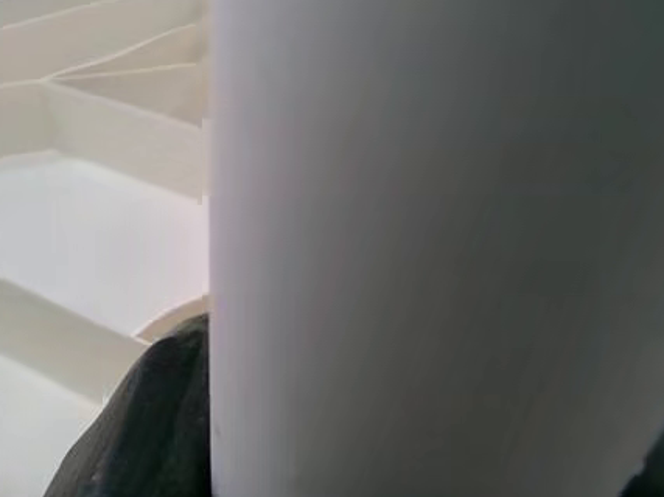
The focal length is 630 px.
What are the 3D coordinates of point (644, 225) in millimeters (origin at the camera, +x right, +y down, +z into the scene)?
(25, -2, 51)

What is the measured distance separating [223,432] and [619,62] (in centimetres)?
4.5

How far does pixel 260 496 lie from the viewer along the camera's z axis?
0.056 m

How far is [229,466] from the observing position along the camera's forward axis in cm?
5.8

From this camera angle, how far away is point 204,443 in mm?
61

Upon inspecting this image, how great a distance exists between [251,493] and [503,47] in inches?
1.71

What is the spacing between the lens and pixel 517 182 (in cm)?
4.9

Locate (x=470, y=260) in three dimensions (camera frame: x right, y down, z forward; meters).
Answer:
(0.011, 0.001, 0.053)

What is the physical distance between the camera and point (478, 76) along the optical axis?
46 millimetres

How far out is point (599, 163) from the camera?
49 mm

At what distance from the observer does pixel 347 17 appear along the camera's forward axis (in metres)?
0.047

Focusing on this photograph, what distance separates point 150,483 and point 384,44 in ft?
0.142

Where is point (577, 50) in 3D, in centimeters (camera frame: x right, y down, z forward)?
(1.7, -1.4, 4.5)

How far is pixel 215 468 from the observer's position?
6.0 centimetres

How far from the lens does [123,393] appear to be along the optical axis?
0.066 meters
